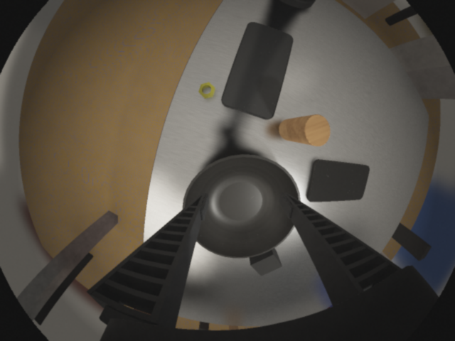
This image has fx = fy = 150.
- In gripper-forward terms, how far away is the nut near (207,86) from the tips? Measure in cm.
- ~10.9 centimeters
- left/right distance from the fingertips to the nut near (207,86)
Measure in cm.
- 4.1 centimeters to the left
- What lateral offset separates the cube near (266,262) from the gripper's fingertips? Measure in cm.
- 4.9 centimeters to the right
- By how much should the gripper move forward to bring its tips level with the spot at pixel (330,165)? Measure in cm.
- ~10.6 centimeters
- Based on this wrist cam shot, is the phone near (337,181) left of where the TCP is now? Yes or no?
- no
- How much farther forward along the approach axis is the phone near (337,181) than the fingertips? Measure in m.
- ~0.106 meters
